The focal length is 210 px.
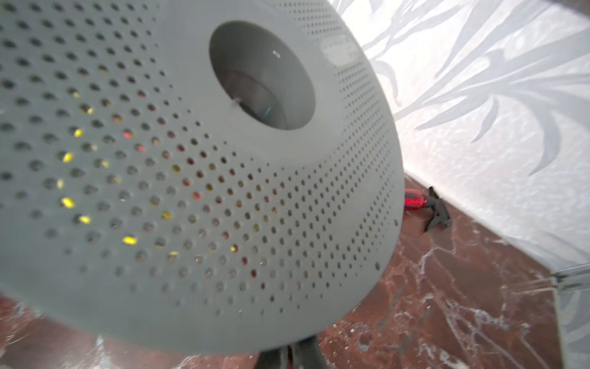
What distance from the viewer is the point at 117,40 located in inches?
2.67

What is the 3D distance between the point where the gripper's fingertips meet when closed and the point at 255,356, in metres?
0.269

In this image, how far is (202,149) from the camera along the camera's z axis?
0.070 m

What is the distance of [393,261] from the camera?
416 millimetres

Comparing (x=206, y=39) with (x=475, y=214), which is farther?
(x=475, y=214)

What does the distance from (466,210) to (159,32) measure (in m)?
0.735

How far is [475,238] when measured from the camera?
0.490 metres

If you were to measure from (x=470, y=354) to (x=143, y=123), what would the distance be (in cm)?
54.1

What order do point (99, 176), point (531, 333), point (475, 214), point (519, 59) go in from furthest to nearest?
point (475, 214), point (531, 333), point (519, 59), point (99, 176)

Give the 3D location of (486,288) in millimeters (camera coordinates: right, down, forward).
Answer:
(409, 198, 426)

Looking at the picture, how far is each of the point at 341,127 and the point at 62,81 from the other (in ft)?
0.369

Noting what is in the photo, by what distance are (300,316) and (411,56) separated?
556 mm

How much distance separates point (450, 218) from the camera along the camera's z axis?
50.7cm

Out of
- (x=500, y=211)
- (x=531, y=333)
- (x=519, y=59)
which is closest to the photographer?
(x=519, y=59)

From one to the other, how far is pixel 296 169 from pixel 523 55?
0.532m

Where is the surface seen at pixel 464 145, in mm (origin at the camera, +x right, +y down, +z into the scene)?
(414, -89, 484)

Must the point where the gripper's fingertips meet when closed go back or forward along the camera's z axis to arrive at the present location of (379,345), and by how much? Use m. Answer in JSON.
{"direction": "forward", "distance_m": 0.239}

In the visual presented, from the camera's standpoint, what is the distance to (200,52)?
0.275ft

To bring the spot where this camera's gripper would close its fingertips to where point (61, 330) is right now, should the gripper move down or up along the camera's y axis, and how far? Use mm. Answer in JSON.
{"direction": "down", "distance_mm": 125}

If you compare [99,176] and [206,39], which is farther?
[206,39]

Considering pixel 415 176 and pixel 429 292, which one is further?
pixel 415 176

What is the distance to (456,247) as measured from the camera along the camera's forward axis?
1.524 feet

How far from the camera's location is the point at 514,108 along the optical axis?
0.404 metres

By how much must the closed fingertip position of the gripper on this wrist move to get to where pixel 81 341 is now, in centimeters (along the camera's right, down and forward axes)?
(-26.5, 13.8, 17.3)

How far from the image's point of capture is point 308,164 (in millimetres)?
94

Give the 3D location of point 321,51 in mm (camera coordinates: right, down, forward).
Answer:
(22, -82, 136)

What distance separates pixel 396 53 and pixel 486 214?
0.448 metres
